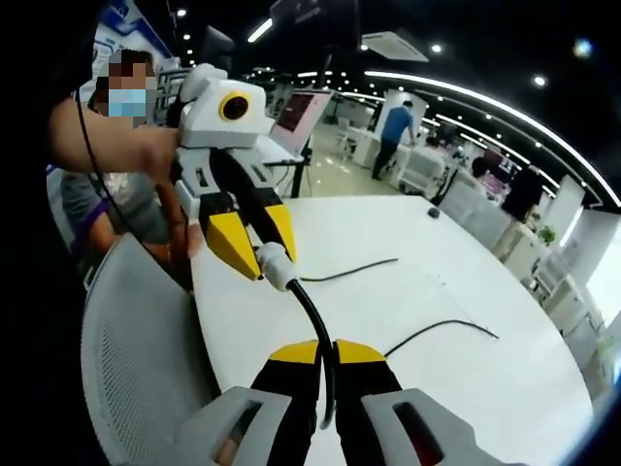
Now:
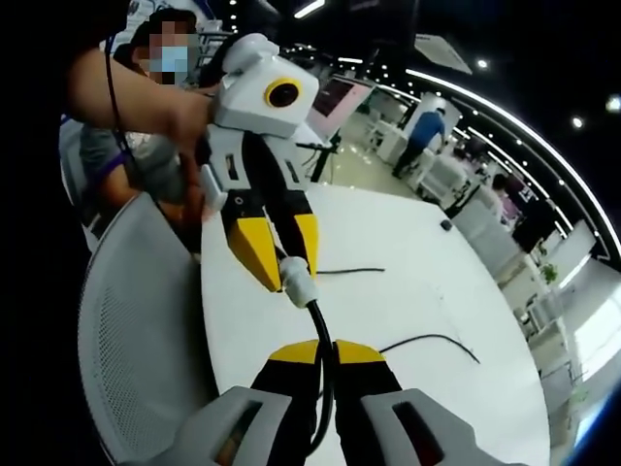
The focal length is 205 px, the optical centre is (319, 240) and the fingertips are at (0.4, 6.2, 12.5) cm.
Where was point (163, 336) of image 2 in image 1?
[168, 368]
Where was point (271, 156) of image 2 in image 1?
[237, 164]
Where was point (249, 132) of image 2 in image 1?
[214, 148]
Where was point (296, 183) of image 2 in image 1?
[264, 182]
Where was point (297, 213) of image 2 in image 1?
[267, 205]
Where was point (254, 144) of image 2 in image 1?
[220, 157]
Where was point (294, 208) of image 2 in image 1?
[264, 201]
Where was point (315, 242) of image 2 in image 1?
[290, 229]
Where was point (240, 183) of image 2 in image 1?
[210, 188]
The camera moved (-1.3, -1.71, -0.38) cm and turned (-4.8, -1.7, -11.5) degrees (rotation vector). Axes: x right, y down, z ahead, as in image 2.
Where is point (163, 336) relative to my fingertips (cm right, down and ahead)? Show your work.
Match in image 1: (168, 368)
Lens distortion: too large to triangulate
Depth: about 21.2 cm
Right of the camera: about -23.0 cm
Down from the camera: about 14.1 cm
Offset = (right, down, depth) - fingertips = (-23.0, 14.1, 21.2) - (0.4, 6.2, 12.5) = (-23.4, 7.9, 8.7) cm
Would closing now pinch that exact spot? no
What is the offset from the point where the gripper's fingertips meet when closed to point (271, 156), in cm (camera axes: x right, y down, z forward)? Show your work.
Match in image 1: (237, 164)
Lens distortion: too large to triangulate
Depth: about 15.8 cm
Right of the camera: about -4.0 cm
Down from the camera: about -7.0 cm
Offset = (right, down, depth) - fingertips = (-4.0, -7.0, 15.8) - (0.4, 6.2, 12.5) = (-4.4, -13.2, 3.3) cm
Would closing now pinch that exact spot? no
